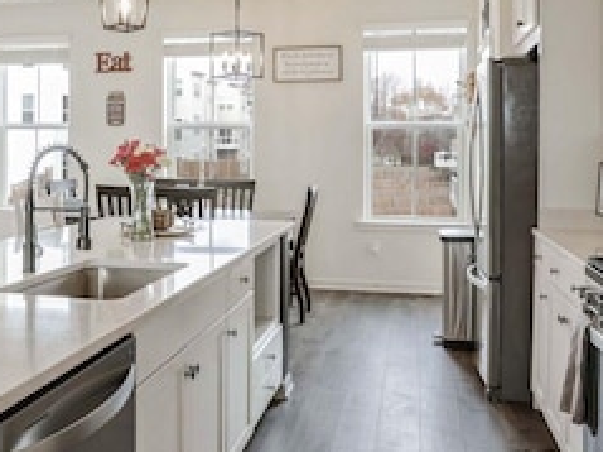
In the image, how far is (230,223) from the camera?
3.98m

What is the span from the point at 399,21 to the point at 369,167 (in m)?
1.30

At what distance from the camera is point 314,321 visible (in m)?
5.57

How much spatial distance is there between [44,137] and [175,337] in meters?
5.65

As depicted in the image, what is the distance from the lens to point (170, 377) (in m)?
2.05

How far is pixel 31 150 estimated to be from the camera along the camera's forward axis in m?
7.17

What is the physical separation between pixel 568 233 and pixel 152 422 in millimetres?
2461

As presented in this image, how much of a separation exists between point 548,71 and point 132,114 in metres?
4.24

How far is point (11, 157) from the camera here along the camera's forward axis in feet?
23.6

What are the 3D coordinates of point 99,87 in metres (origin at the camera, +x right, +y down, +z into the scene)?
(-1.98, -1.36, 6.89)

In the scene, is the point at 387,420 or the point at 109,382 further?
the point at 387,420

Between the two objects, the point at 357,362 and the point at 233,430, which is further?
the point at 357,362

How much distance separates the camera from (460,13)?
20.9 ft

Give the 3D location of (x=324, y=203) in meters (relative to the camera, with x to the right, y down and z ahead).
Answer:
(0.16, -0.22, 6.69)

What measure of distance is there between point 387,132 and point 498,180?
2.74 m

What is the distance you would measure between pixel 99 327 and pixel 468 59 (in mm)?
5407

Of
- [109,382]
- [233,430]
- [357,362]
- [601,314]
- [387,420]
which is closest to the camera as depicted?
[109,382]

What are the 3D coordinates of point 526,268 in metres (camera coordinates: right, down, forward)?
(1.12, 0.20, 4.01)

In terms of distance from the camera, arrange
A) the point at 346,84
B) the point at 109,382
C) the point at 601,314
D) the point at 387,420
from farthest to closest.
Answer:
the point at 346,84
the point at 387,420
the point at 601,314
the point at 109,382

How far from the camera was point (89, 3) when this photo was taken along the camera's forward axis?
6.79 m

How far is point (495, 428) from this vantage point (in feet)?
11.9

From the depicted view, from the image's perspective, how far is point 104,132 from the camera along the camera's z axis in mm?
6915

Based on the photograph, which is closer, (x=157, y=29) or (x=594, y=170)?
(x=594, y=170)
